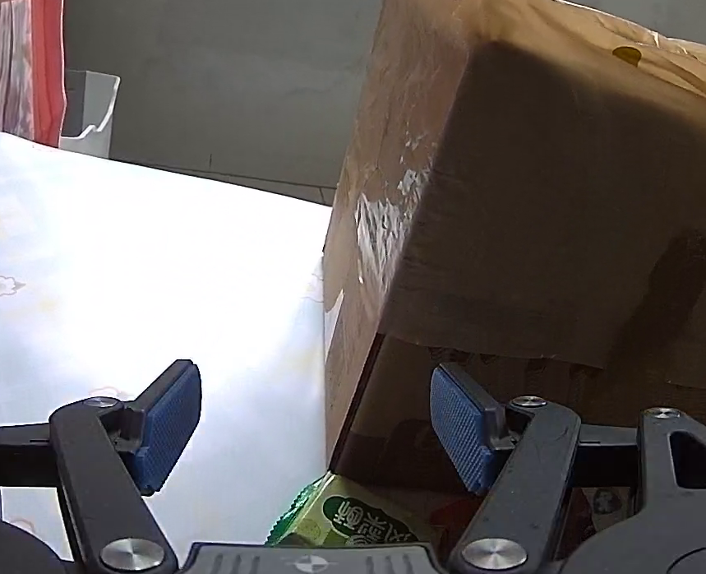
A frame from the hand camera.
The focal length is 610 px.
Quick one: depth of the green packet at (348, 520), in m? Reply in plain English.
The green packet at (348, 520) is at a depth of 0.255 metres.
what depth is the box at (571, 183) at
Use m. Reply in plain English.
The distance between the lens and the box at (571, 183) is 0.198 metres.
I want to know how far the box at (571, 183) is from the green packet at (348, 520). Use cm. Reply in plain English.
The box at (571, 183) and the green packet at (348, 520) sit about 16.5 centimetres from each other.
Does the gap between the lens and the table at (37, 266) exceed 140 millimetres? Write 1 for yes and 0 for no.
1
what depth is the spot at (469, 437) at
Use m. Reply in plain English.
The range from the camera to the spot at (469, 437) is 0.114 metres.
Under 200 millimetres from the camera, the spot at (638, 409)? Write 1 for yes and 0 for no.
0
